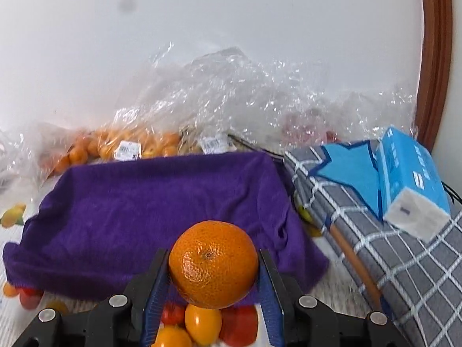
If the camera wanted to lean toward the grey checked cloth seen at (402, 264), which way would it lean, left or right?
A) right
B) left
A) right
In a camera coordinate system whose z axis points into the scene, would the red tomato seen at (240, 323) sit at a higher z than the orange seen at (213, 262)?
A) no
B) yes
B) yes
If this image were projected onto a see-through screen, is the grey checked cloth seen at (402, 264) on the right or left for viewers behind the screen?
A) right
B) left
B) left
